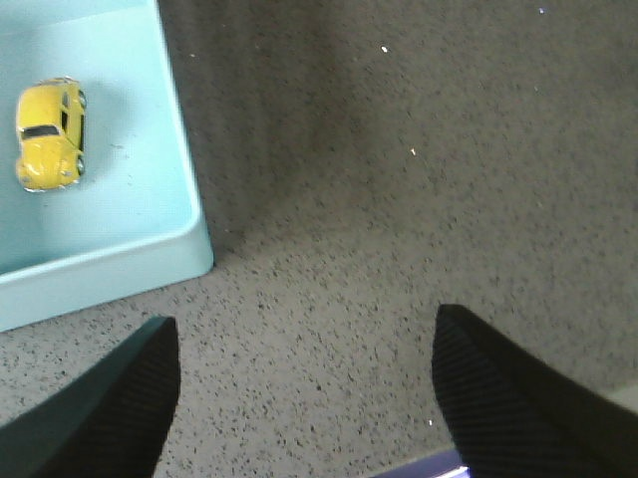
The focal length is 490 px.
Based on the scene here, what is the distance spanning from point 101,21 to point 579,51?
468 millimetres

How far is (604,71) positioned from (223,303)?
408 mm

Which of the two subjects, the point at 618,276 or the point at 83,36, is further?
the point at 83,36

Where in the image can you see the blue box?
(180, 179)

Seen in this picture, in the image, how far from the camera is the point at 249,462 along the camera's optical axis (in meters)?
0.33

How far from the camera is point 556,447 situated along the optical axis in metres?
0.07

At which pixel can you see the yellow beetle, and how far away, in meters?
(49,134), 0.390 meters

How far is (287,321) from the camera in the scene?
36.4 cm

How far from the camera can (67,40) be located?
0.48 m

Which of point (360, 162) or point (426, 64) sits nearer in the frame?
point (360, 162)

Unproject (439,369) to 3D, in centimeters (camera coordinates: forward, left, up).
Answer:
(10.9, -2.7, -3.4)

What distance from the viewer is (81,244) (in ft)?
1.27

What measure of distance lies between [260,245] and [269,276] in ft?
0.09

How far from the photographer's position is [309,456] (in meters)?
0.33

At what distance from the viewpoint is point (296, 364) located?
35.1 cm

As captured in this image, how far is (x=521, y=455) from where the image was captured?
7.5cm

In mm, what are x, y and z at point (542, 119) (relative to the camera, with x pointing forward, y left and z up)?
(440, -199, 87)

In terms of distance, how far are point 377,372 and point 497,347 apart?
0.894 feet

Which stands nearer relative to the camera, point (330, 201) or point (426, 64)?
point (330, 201)
